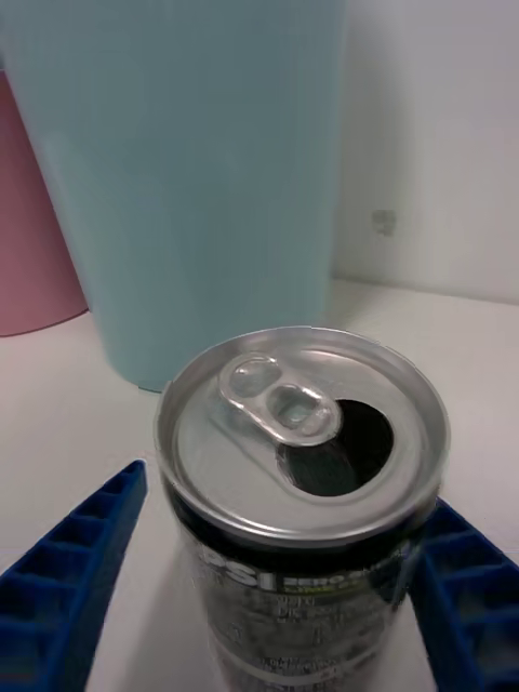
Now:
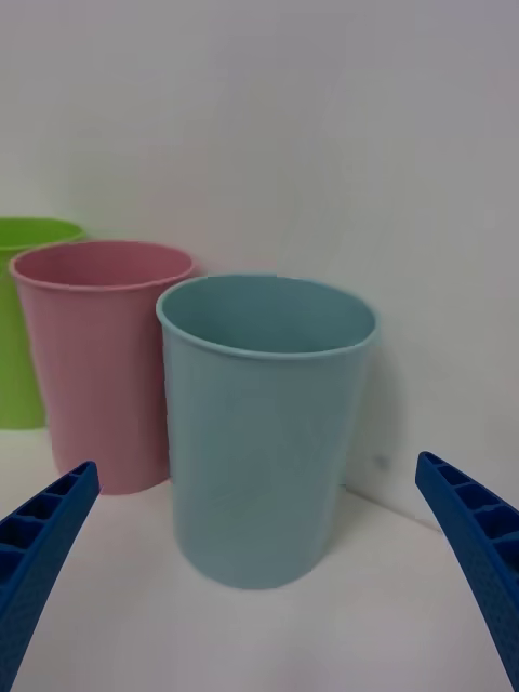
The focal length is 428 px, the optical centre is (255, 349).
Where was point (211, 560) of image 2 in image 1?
[158, 373]
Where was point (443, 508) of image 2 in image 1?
on the gripper
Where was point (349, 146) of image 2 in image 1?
out of view
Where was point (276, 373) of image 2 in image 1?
out of view
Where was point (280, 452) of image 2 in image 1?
[218, 94]
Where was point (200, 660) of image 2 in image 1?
[160, 505]
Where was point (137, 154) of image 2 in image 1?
out of view
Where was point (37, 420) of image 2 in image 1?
out of view
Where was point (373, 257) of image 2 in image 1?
out of view
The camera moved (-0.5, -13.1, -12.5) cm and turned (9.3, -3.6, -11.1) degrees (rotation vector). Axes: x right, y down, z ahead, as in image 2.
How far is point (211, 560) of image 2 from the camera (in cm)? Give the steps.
Same point in image 1: (158, 373)
Lens distortion: small
Corrected for the turn = (158, 373) rotated by (-9.3, 3.6, 11.1) degrees = (175, 426)
Parallax in y = 426 - 560 = -134 px
Pixels from centre = 426 - 349 = 77 px
Depth = (focal length * move down - pixels from centre * move ahead) / parallax = (428 * (-13.1) - 77 * (-12.5)) / (-134) = (-5606.8 - (-962.5)) / (-134) = -4644.3 / (-134) = 34.7 cm
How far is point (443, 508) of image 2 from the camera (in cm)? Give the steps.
Same point in image 1: it moves with the camera, so can't triangulate
Estimated depth: about 12.1 cm
